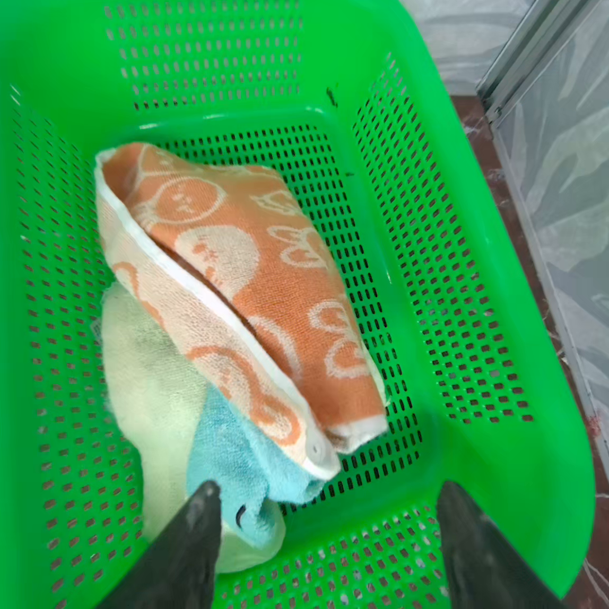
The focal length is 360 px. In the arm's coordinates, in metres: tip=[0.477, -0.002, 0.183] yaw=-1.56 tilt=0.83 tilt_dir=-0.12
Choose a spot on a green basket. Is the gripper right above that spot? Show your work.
Green basket: at (280, 70)
Going straight down, the gripper lands at: (297, 470)
Error right in the picture ≈ -0.017 m
Error up in the picture ≈ 0.272 m
Picture right, in the arm's axes = (cos(yaw), sin(yaw)) = (cos(-1.56), sin(-1.56)) = (0.011, -1.000)
Picture up, in the arm's axes = (-sin(yaw), cos(yaw)) = (1.000, 0.011)
Move = error right × picture right + error up × picture up = -0.017 × (0.011, -1.000) + 0.272 × (1.000, 0.011) = (0.272, 0.020) m
Goal = tip + move = (0.477, -0.002) + (0.272, 0.020) = (0.749, 0.018) m
Distance to move = √(0.272² + 0.020²) = 0.273 m
Lined up (within 0.02 m)? 0.273 ≥ 0.02, so no
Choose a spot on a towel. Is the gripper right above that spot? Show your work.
Towel: at (216, 249)
Going straight down, the gripper lands at: (297, 470)
Error right in the picture ≈ -0.045 m
Error up in the picture ≈ 0.098 m
Picture right, in the arm's axes = (cos(yaw), sin(yaw)) = (cos(-1.56), sin(-1.56)) = (0.011, -1.000)
Picture up, in the arm's axes = (-sin(yaw), cos(yaw)) = (1.000, 0.011)
Move = error right × picture right + error up × picture up = -0.045 × (0.011, -1.000) + 0.098 × (1.000, 0.011) = (0.098, 0.046) m
Goal = tip + move = (0.477, -0.002) + (0.098, 0.046) = (0.575, 0.044) m
Distance to move = √(0.098² + 0.046²) = 0.108 m
Lined up (within 0.02 m)? 0.108 ≥ 0.02, so no
